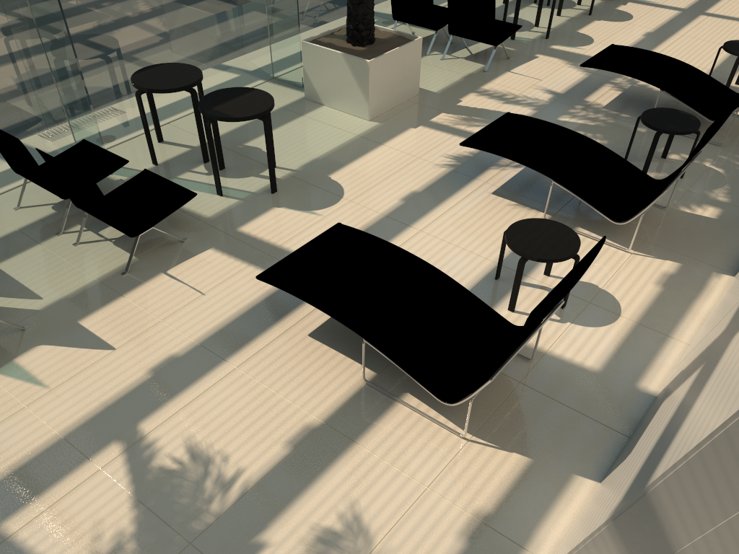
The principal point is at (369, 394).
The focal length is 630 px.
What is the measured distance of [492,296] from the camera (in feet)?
16.6

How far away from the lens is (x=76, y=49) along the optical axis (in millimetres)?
5977

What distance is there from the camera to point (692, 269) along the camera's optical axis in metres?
5.33

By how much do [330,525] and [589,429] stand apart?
1814 millimetres

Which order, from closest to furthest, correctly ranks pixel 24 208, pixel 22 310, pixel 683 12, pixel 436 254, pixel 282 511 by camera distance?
pixel 282 511, pixel 22 310, pixel 436 254, pixel 24 208, pixel 683 12

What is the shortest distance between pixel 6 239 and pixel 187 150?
2122 mm

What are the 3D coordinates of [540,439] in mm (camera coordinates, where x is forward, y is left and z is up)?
(4038, -1100, -293)

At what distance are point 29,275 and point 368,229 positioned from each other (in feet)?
9.44

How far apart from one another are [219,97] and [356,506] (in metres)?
4.19

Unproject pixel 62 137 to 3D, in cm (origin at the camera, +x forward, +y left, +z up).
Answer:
(626, 305, 255)

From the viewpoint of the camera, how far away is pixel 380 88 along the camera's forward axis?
23.4ft

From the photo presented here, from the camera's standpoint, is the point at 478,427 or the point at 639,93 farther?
the point at 639,93

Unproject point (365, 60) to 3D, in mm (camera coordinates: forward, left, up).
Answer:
(6793, 43, 3606)

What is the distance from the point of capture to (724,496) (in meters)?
2.31

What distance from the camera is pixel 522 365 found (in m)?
4.51

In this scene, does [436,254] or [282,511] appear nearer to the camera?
[282,511]

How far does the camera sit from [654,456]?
9.34 feet

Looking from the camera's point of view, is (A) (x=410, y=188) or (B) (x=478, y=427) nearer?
(B) (x=478, y=427)

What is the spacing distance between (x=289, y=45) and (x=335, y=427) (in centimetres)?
570

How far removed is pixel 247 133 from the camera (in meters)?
6.98

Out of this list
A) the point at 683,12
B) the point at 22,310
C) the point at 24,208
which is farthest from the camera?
the point at 683,12

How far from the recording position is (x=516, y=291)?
4.77 m

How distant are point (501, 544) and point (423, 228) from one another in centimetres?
324
